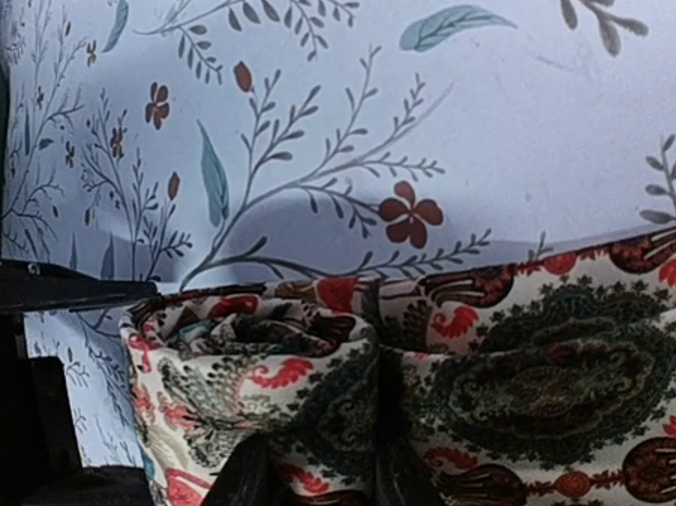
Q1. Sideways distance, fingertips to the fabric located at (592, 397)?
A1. 1.6 inches right

